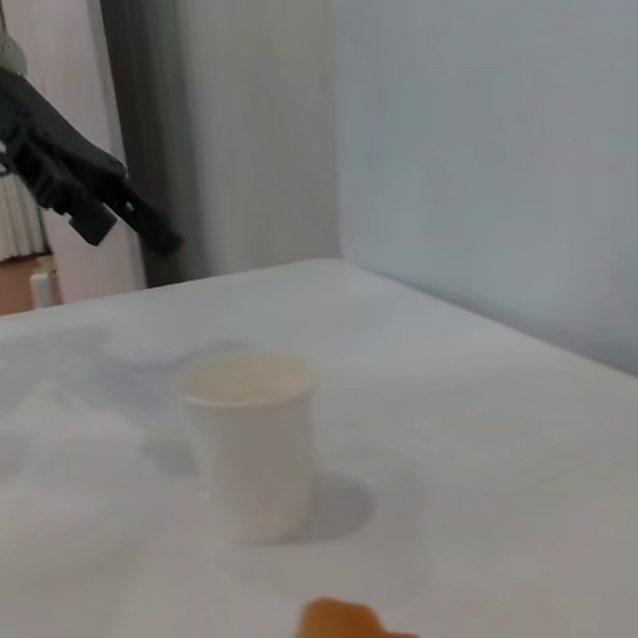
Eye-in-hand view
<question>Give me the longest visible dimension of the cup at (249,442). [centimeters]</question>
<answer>10.3 cm</answer>
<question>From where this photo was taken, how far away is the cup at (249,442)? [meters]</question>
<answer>0.393 m</answer>
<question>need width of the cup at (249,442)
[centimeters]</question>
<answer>6.1 cm</answer>
